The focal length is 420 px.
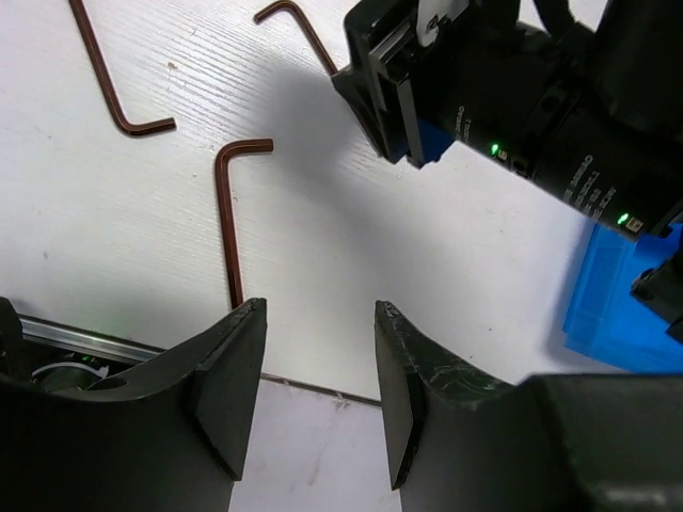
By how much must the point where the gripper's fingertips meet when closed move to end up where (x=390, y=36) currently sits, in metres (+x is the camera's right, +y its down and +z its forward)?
(0.029, -0.109, 0.023)

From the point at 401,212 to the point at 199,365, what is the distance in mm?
311

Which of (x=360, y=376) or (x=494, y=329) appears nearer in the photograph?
(x=360, y=376)

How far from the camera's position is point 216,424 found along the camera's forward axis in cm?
9.2

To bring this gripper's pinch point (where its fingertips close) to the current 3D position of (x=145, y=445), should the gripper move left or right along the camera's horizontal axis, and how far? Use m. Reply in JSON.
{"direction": "left", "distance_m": 0.021}

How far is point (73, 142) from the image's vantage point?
294mm

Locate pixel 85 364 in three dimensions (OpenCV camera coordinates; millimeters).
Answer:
(-185, 78, 310)

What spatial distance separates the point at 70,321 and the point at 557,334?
471 mm

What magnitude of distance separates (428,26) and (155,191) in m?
0.232

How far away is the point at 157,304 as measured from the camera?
1.081 ft

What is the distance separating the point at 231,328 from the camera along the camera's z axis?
0.367ft

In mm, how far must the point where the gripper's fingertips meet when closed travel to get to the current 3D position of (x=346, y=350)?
246

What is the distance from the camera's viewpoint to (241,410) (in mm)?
116

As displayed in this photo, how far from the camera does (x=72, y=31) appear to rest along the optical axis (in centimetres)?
28.2

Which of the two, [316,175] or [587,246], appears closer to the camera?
[316,175]

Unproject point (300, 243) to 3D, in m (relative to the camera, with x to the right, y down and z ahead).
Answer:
(-0.028, -0.014, 0.355)

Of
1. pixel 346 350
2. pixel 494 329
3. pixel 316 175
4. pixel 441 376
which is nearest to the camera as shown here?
pixel 441 376

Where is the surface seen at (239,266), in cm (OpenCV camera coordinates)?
(-7.7, 0.5, 34.3)

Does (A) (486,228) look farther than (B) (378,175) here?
Yes

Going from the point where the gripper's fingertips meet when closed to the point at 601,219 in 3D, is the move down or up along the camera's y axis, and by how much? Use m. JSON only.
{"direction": "up", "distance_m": 0.033}

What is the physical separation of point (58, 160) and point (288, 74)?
180 millimetres

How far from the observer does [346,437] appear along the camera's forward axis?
0.398 meters

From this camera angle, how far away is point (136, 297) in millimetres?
324

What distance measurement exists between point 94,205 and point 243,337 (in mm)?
249

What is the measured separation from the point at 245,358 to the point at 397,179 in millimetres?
282

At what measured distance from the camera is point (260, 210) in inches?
13.40

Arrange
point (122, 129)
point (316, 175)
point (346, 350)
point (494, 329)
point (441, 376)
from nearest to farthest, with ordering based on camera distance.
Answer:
1. point (441, 376)
2. point (122, 129)
3. point (316, 175)
4. point (346, 350)
5. point (494, 329)
